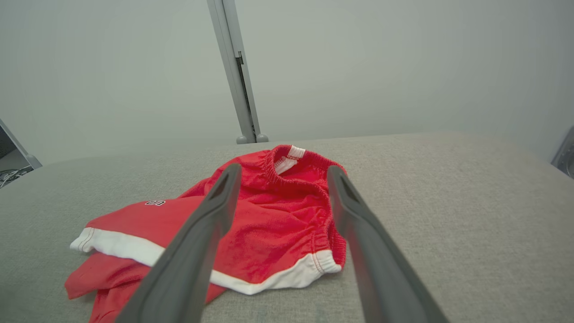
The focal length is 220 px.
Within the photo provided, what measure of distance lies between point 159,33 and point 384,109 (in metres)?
0.658

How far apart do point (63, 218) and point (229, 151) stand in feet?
0.869

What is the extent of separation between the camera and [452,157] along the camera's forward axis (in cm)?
31.9

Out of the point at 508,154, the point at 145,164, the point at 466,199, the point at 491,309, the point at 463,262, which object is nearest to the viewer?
the point at 491,309

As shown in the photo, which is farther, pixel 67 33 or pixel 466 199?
pixel 67 33

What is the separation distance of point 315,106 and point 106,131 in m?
0.745

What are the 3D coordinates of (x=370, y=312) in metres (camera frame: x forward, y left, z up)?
(0.061, -0.025, -0.044)

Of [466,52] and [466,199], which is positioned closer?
[466,199]

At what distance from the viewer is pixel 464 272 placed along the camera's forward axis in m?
0.182

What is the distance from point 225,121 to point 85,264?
21.61 inches

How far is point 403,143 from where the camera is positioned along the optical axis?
1.212 feet

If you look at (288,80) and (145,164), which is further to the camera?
(288,80)

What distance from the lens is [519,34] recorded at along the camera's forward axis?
19.09 inches

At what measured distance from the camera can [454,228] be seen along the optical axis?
21.7 cm

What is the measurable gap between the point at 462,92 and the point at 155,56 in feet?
2.819

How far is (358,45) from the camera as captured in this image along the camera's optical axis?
1.796 ft

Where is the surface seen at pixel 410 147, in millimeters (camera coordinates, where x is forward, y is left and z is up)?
(356, -207, 19)

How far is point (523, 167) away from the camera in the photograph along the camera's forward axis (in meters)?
0.284

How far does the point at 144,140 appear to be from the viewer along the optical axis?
2.558 ft

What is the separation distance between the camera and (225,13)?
0.546 m

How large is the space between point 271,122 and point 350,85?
0.259 metres

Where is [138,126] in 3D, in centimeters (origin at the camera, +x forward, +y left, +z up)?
(74.6, 50.4, 11.2)

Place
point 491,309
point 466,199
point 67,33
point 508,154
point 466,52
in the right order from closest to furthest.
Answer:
point 491,309 < point 466,199 < point 508,154 < point 466,52 < point 67,33
